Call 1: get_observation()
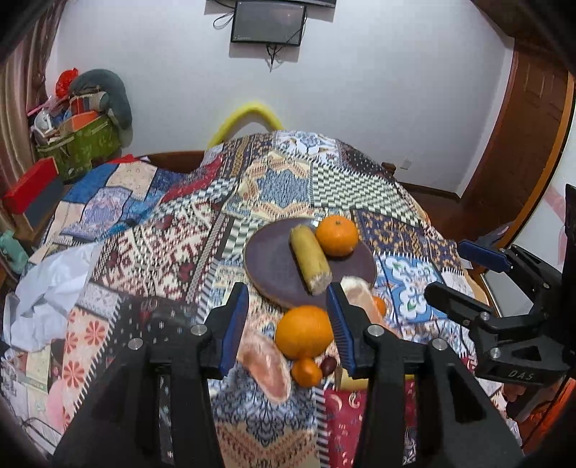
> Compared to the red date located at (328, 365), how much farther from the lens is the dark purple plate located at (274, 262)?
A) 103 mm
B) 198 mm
A) 103 mm
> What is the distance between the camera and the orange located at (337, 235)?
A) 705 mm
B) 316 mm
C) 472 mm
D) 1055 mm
B) 316 mm
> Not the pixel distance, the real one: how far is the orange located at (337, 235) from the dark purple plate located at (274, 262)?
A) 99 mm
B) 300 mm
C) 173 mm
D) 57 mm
A) 99 mm
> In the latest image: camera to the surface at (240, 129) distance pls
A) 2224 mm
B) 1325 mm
B) 1325 mm
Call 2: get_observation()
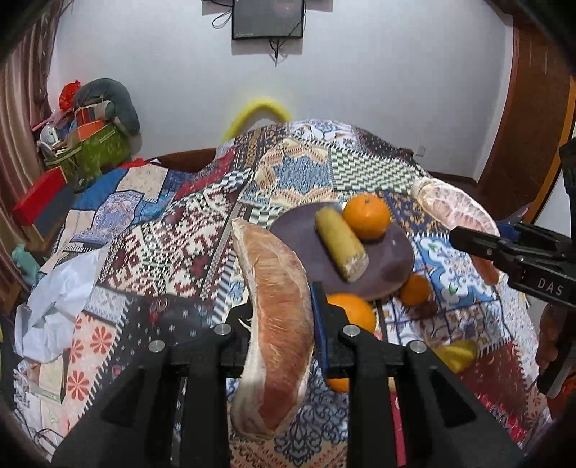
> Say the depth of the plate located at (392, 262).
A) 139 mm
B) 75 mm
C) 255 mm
C) 255 mm
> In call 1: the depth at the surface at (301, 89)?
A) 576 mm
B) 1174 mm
B) 1174 mm
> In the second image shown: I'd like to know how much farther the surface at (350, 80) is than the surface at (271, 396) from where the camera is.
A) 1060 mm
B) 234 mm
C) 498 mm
A) 1060 mm
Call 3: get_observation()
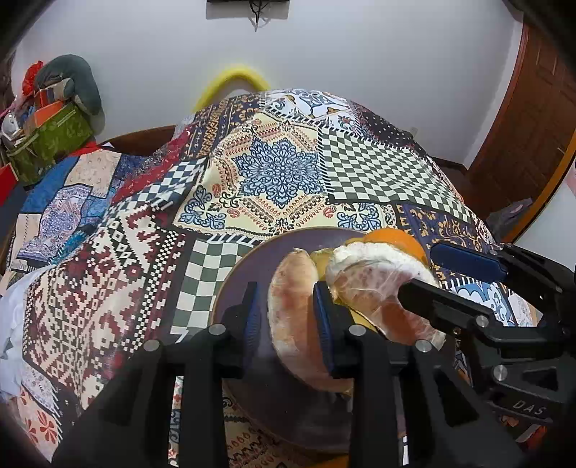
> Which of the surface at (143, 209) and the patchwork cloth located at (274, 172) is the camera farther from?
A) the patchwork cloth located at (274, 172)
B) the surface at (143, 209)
A) the patchwork cloth located at (274, 172)
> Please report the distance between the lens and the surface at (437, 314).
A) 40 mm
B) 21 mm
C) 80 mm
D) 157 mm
C) 80 mm
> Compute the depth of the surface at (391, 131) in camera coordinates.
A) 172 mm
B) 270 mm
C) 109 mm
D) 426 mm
D) 426 mm
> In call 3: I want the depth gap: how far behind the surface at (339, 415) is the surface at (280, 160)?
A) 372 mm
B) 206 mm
B) 206 mm
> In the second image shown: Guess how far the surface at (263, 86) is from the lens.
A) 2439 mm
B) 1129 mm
B) 1129 mm
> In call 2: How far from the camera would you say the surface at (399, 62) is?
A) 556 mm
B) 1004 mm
B) 1004 mm
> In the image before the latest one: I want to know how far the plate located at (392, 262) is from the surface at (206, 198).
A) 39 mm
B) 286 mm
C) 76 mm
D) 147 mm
B) 286 mm
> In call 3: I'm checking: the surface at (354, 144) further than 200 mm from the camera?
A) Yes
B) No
A) Yes
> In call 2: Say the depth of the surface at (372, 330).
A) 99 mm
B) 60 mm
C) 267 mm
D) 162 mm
D) 162 mm
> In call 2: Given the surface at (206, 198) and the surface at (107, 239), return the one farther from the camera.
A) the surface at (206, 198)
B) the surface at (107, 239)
B) the surface at (107, 239)
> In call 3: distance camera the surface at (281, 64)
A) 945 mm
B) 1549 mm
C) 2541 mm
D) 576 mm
A) 945 mm
